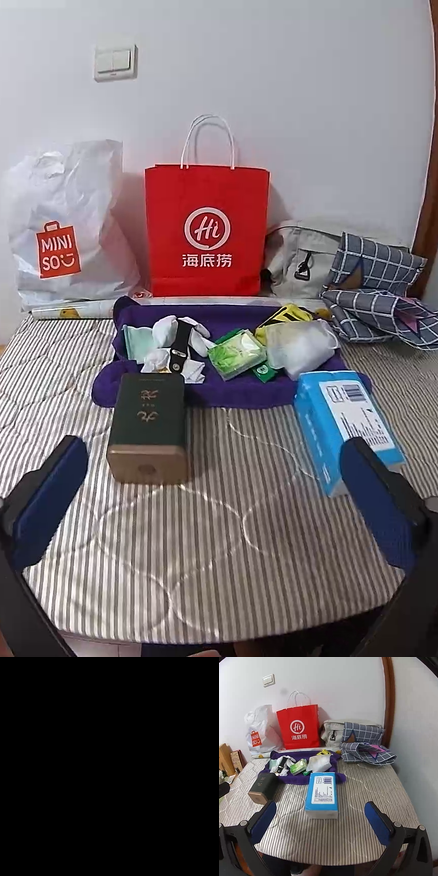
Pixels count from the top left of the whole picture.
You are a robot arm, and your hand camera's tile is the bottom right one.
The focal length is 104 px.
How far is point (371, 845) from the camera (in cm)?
21.2
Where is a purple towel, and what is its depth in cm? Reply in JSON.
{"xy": [300, 781], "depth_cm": 40.5}
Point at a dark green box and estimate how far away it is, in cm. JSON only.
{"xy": [263, 790], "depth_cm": 31.9}
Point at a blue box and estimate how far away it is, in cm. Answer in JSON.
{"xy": [323, 794], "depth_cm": 29.7}
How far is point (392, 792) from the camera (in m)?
0.343
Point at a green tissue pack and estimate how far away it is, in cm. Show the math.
Pixel: (299, 767)
Edges: (290, 773), (307, 762)
Size in the image = √((307 - 290)² + (773 - 762)²) = 20 px
True size ≈ 8.6 cm
Distance from the camera = focal length × true size / size in the image = 104 × 8.6 / 20 = 44.7 cm
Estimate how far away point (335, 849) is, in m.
0.220
